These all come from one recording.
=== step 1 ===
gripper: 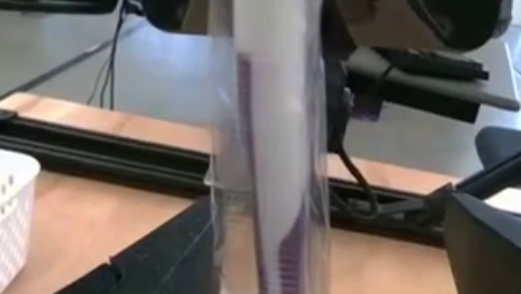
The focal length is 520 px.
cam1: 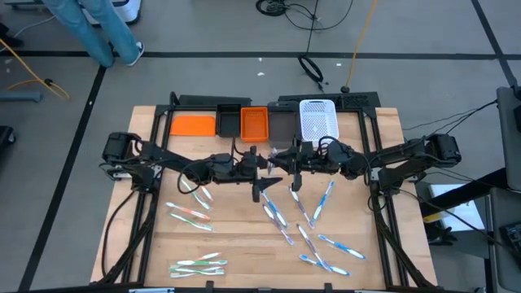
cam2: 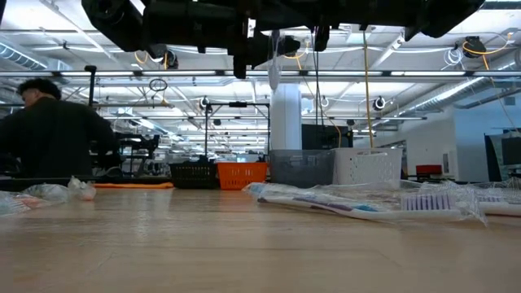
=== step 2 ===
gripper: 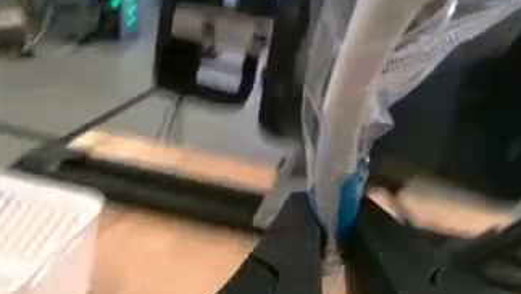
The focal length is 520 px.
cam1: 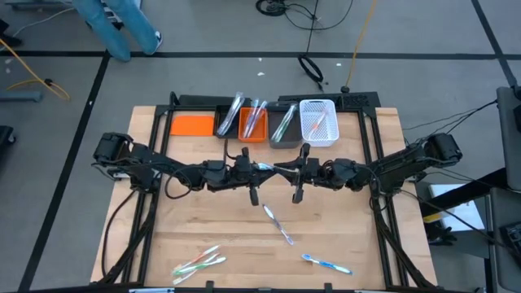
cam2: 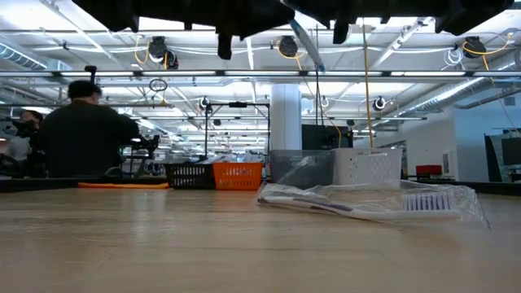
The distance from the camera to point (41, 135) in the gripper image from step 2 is 281 centimetres.
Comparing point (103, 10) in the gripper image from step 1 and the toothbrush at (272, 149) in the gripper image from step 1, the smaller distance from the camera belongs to the toothbrush at (272, 149) in the gripper image from step 1.
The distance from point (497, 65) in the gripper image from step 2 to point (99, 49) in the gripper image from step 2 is 476 centimetres.
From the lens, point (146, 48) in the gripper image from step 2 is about 474 centimetres away.
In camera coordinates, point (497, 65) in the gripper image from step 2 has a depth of 15 centimetres.
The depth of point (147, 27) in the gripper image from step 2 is 496 centimetres.
